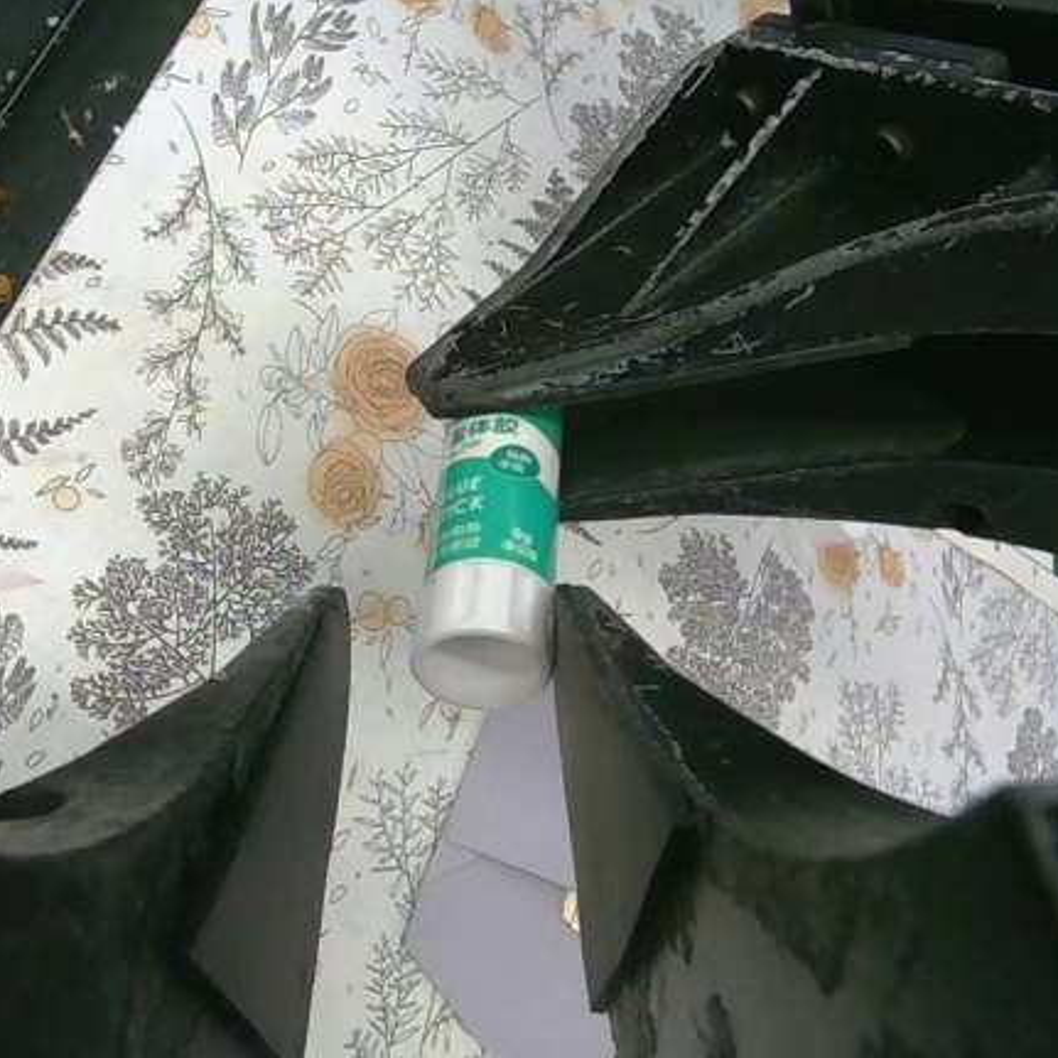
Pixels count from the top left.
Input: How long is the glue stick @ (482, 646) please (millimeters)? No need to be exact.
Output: I'd say 45 millimeters.
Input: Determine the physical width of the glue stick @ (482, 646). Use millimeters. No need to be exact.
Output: My estimate is 18 millimeters.
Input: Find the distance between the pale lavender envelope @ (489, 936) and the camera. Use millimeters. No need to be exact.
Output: Estimated at 337 millimeters.
